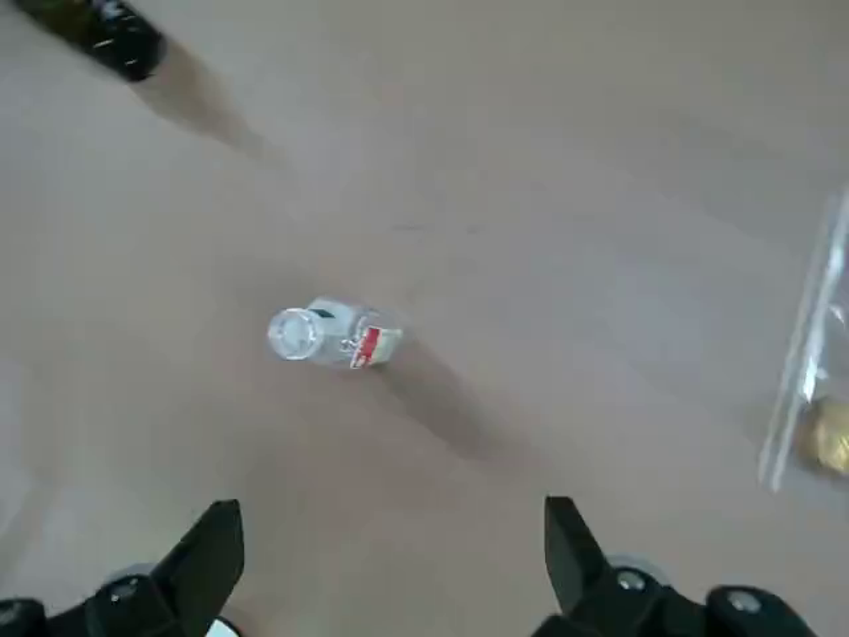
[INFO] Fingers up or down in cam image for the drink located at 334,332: up
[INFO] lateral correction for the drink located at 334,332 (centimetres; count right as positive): -7.0
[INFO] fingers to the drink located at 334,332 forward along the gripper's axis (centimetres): 28.6
